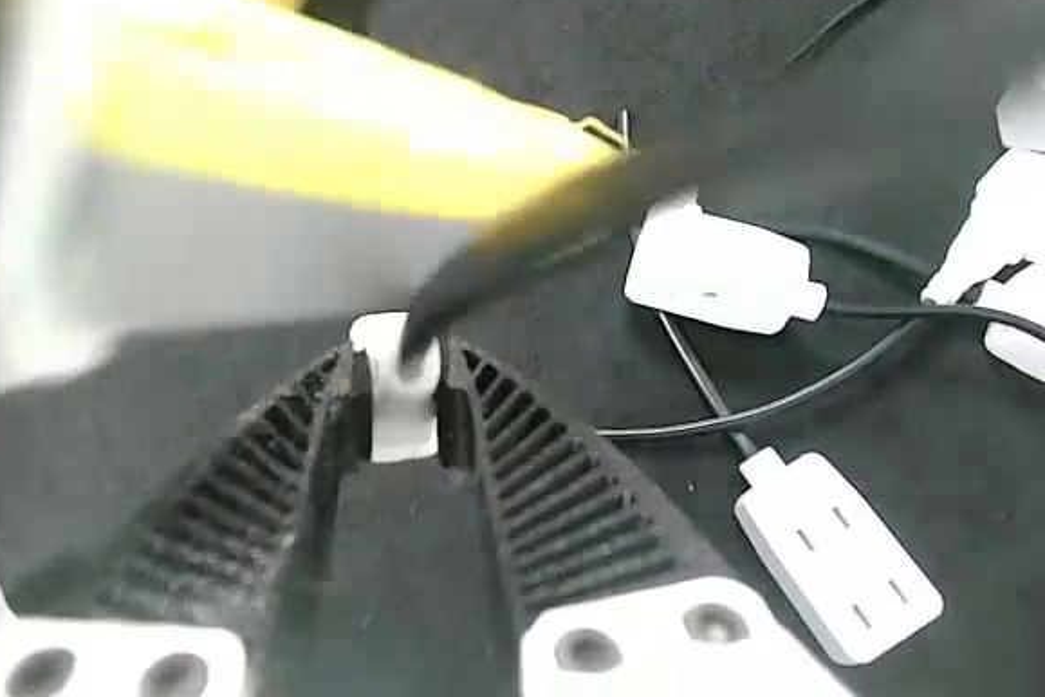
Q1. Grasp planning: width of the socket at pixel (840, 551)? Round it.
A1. 3 centimetres.

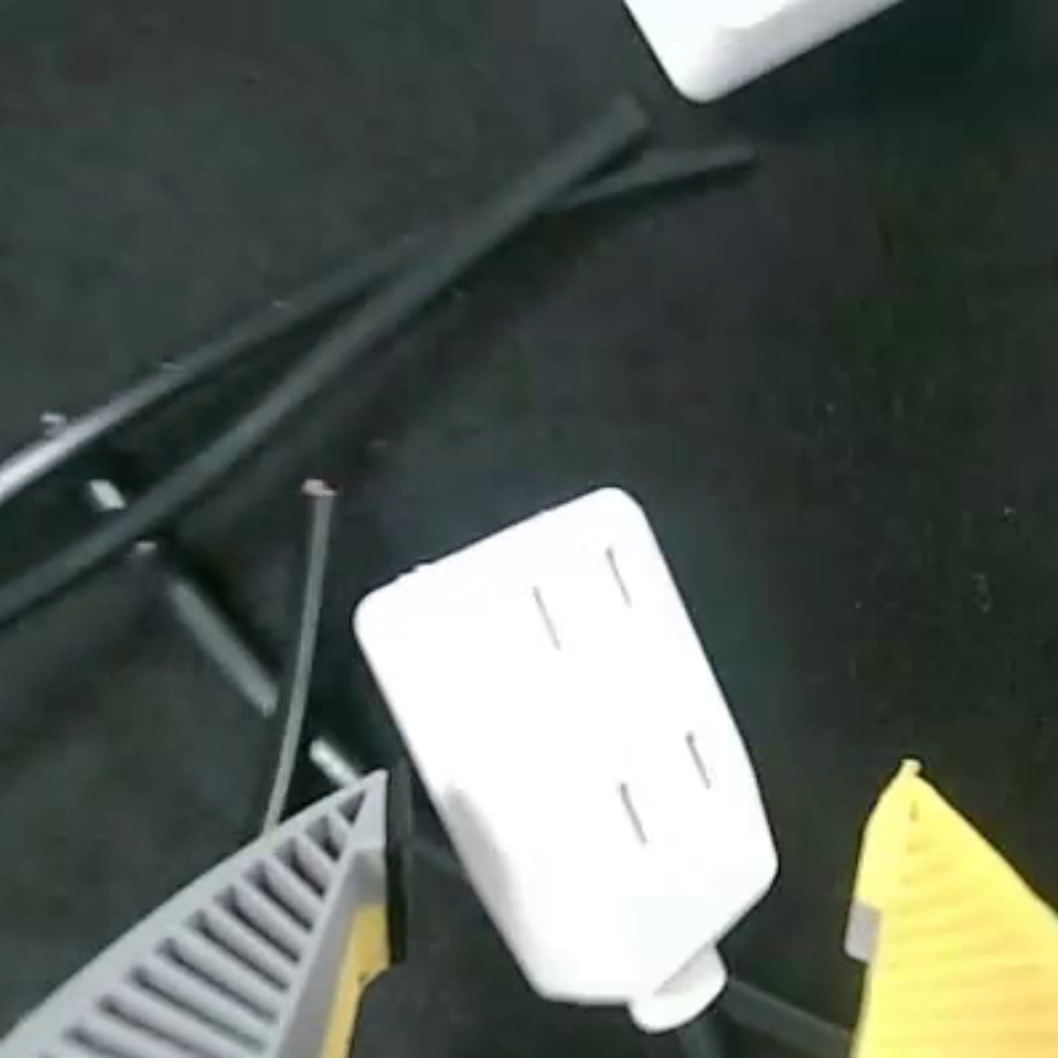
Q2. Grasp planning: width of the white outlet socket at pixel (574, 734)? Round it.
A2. 3 centimetres.

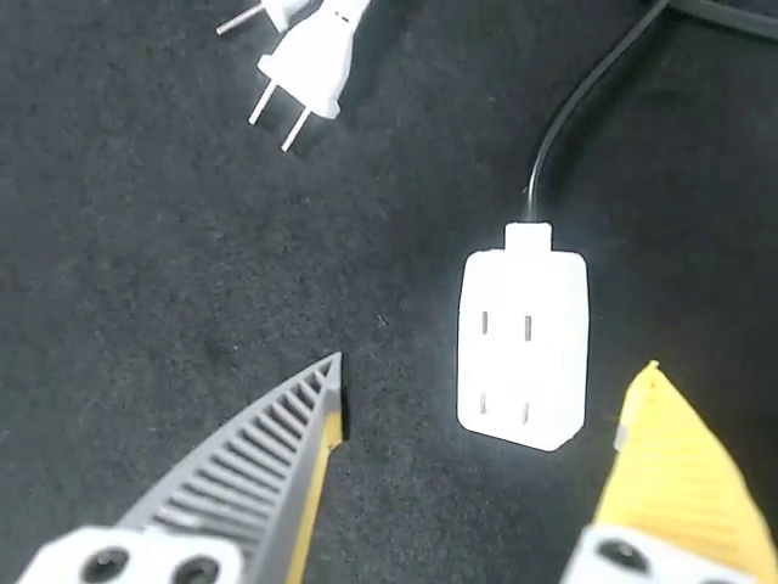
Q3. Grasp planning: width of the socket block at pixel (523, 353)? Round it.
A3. 3 centimetres.

